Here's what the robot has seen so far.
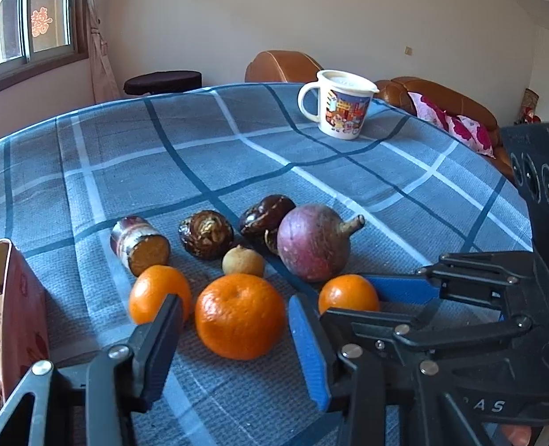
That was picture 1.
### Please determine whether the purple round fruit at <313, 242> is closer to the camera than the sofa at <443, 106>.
Yes

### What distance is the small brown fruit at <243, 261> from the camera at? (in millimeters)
Around 165 mm

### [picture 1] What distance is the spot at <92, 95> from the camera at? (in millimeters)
Around 1666 mm

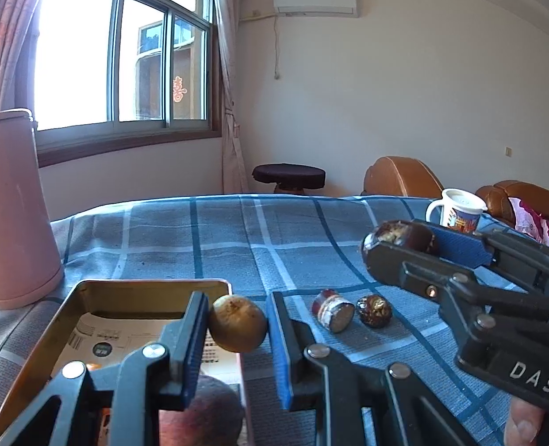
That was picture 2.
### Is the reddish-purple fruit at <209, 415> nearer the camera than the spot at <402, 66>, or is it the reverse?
The reddish-purple fruit at <209, 415>

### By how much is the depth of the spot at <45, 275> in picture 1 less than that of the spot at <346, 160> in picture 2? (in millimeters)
2299 mm

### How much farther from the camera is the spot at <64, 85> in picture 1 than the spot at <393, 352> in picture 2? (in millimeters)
1046 mm

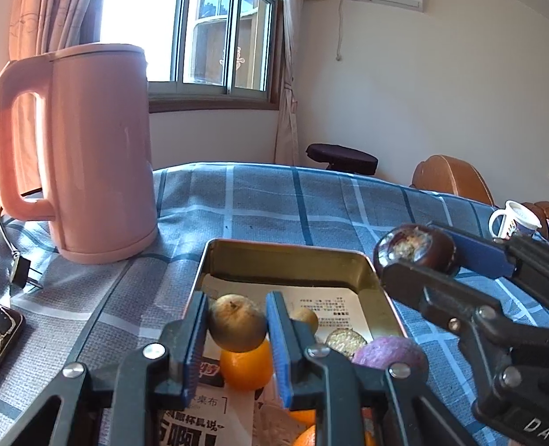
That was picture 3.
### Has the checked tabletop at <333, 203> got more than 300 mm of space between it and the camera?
Yes

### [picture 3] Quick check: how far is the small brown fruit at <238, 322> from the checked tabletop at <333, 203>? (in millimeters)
Around 328 mm

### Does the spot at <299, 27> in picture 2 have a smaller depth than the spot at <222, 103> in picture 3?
No

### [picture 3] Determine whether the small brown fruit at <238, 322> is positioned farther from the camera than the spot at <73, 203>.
No

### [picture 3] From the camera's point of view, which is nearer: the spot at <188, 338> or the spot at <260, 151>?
The spot at <188, 338>

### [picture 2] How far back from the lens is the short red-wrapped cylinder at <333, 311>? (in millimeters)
Around 230 mm

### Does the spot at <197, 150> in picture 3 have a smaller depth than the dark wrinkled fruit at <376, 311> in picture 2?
No

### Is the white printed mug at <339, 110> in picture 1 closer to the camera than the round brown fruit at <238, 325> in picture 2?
No

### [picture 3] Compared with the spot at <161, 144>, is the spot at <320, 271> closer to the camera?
Yes

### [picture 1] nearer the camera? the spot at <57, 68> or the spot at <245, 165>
The spot at <245, 165>

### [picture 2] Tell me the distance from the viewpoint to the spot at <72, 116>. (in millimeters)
Around 941 mm

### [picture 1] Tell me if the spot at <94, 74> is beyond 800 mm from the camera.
Yes

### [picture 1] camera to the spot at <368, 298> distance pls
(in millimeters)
Around 141 mm

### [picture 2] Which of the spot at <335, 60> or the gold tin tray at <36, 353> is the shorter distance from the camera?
The gold tin tray at <36, 353>

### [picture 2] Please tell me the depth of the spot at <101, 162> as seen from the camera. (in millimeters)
Around 1083 mm

